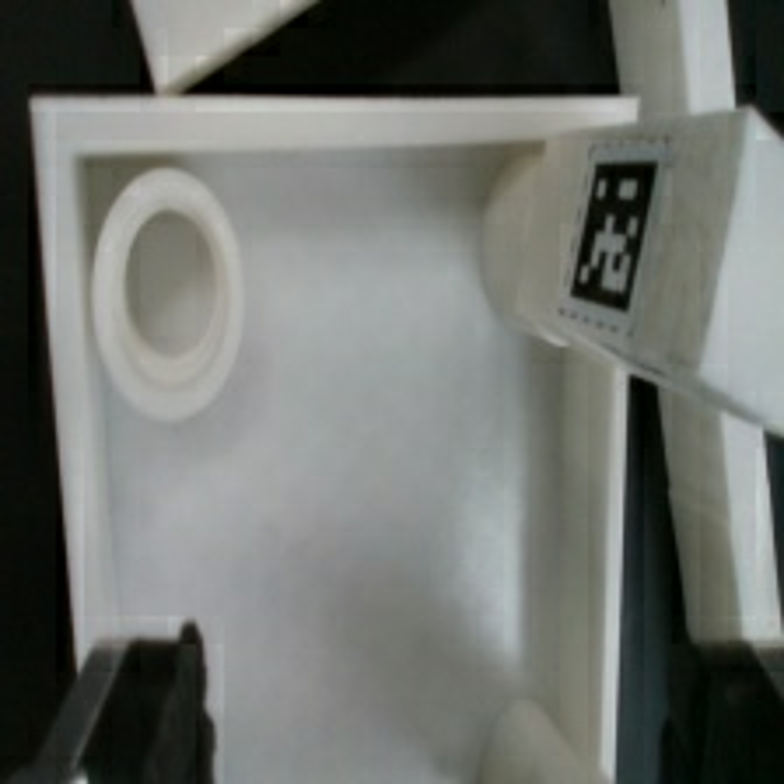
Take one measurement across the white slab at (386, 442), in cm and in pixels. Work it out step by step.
Actual size ≈ 16.5 cm
Edge pixels: (61, 442), (624, 442)
Apparent size = 624 - 61 = 563 px
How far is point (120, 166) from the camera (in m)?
0.144
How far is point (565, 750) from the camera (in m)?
0.201
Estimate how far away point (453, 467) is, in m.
0.193
